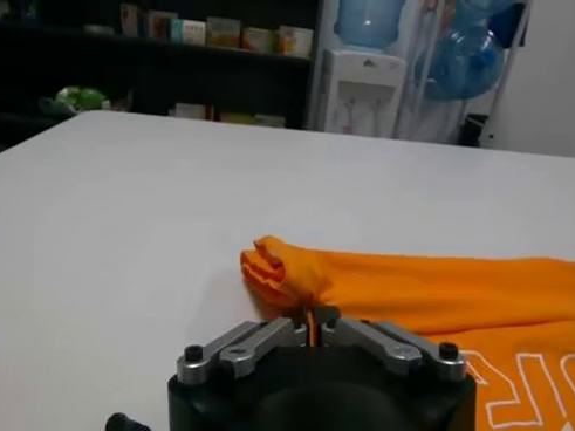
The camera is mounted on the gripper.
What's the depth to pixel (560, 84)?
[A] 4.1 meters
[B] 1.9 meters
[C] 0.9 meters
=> [B]
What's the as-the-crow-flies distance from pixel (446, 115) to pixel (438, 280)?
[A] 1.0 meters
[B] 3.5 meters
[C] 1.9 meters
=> [C]
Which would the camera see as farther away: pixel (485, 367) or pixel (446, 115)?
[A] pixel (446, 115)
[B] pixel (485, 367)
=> [A]
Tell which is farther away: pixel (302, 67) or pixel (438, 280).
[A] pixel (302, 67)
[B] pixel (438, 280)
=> [A]
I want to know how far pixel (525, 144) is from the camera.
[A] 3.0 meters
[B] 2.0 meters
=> [B]
